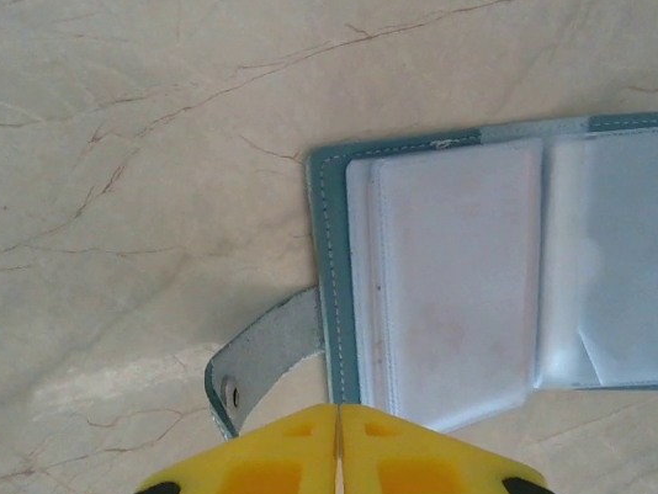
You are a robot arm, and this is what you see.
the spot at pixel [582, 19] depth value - 159 millimeters
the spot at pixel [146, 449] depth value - 138 millimeters
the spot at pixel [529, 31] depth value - 153 millimeters
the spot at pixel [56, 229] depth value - 117 millimeters
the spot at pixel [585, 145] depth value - 156 millimeters
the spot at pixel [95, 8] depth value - 109 millimeters
